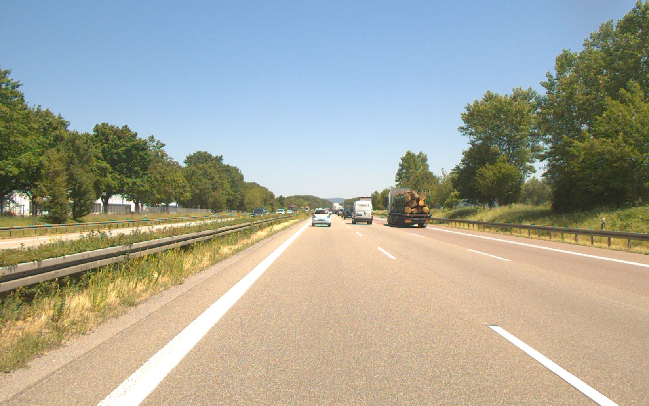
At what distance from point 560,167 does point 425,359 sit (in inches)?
1884

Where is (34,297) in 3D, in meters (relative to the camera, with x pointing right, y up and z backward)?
(-4.14, -1.28, -9.21)

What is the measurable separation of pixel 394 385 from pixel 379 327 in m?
2.83

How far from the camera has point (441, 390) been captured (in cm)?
545

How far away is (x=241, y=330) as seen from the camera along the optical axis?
8.12 m

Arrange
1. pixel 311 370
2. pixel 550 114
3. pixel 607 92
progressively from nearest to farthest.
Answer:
pixel 311 370
pixel 607 92
pixel 550 114

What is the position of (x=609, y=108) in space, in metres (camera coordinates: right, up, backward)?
(19.80, 6.25, -44.11)

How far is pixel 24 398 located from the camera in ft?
17.0

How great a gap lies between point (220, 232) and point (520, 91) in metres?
62.6

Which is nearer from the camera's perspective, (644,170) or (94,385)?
(94,385)

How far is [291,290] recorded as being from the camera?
40.3ft

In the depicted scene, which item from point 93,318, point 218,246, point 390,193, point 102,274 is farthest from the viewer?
point 390,193

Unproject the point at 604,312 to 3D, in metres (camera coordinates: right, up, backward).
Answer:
(4.40, -1.64, -9.99)

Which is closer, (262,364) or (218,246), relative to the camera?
(262,364)

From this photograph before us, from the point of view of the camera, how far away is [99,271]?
11.6 m

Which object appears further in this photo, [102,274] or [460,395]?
[102,274]

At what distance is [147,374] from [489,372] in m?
3.28

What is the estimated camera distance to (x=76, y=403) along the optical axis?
5076 mm

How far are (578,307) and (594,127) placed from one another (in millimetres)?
38001

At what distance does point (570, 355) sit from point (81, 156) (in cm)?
7050

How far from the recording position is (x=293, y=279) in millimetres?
14100

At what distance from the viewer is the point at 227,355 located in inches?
266

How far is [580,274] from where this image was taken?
52.9 ft
